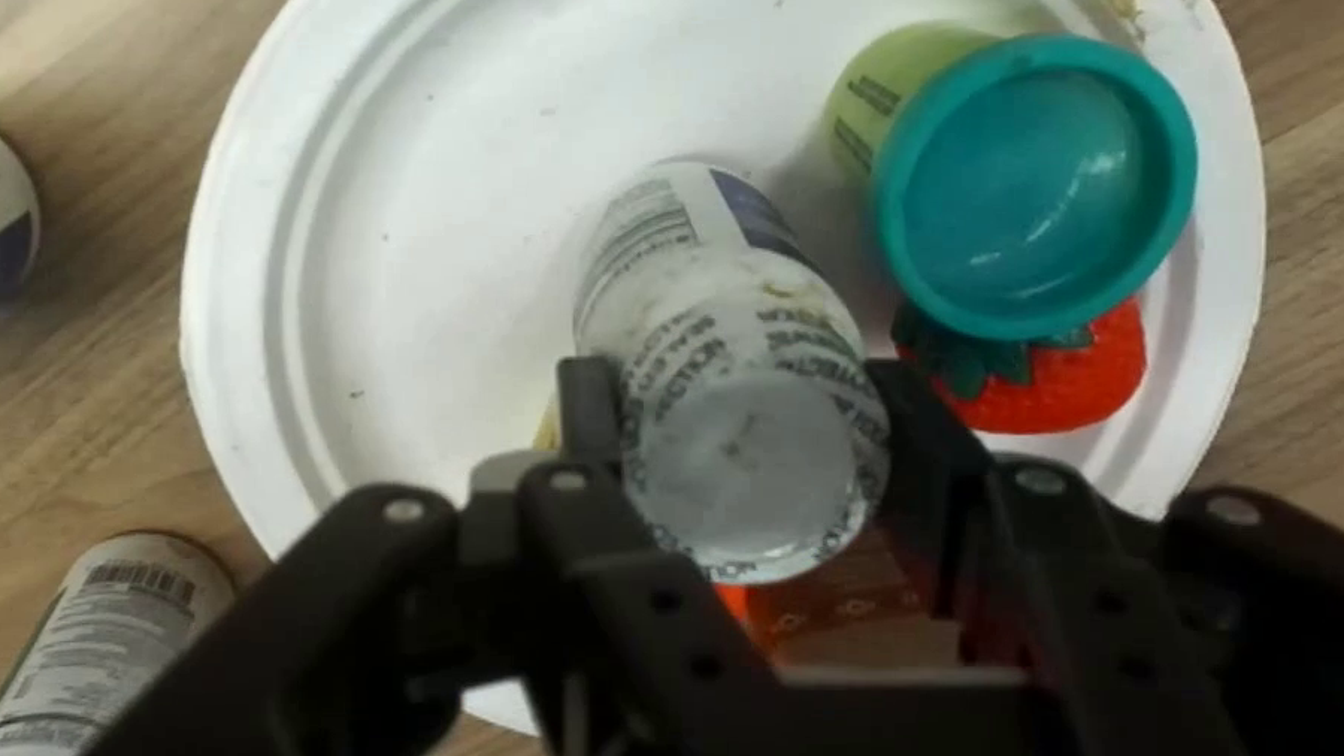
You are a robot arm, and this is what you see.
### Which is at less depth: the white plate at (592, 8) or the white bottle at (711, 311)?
the white bottle

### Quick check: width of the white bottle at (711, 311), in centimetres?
about 3.7 cm

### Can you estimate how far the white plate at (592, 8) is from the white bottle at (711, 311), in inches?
about 3.3 in

